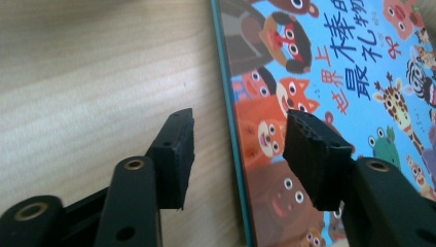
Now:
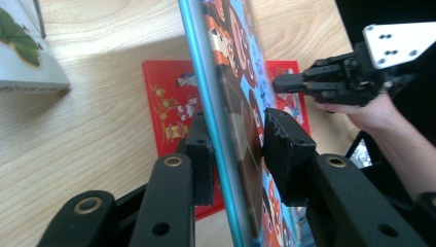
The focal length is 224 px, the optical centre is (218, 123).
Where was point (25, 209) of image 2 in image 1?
[61, 161]
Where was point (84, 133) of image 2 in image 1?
[160, 58]
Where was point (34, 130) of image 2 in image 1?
[90, 39]
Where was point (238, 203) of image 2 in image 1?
moved
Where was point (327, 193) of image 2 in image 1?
on the gripper
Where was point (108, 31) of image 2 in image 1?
out of view
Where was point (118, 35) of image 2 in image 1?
out of view
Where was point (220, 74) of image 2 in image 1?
moved
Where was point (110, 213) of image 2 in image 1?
on the gripper
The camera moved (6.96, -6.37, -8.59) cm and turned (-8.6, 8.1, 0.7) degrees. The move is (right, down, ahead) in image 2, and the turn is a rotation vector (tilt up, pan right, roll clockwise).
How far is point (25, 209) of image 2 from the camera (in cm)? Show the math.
Match in image 1: (61, 161)
Lens distortion: small
Corrected for the turn = (61, 161) rotated by (8.6, -8.1, -0.7) degrees = (12, 132)
Parallax in y = 132 − 209 = -77 px
Pixels from centre = 132 − 123 = 9 px
Depth = (focal length × move down − pixels from centre × move ahead) ÷ parallax = (224 × (-6.37) − 9 × (-8.59)) ÷ (-77) = (-1426.88 − (-77.31)) ÷ (-77) = -1349.57 ÷ (-77) = 17.5 cm
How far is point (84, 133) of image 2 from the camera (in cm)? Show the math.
Match in image 1: (160, 58)
Lens distortion: small
Corrected for the turn = (160, 58) rotated by (8.6, -8.1, -0.7) degrees = (119, 16)
Parallax in y = 16 − 133 = -117 px
Pixels from centre = 16 − 123 = -107 px
Depth = (focal length × move down − pixels from centre × move ahead) ÷ parallax = (224 × (-6.37) − (-107) × (-8.59)) ÷ (-117) = (-1426.88 − 919.13) ÷ (-117) = -2346.01 ÷ (-117) = 20.1 cm
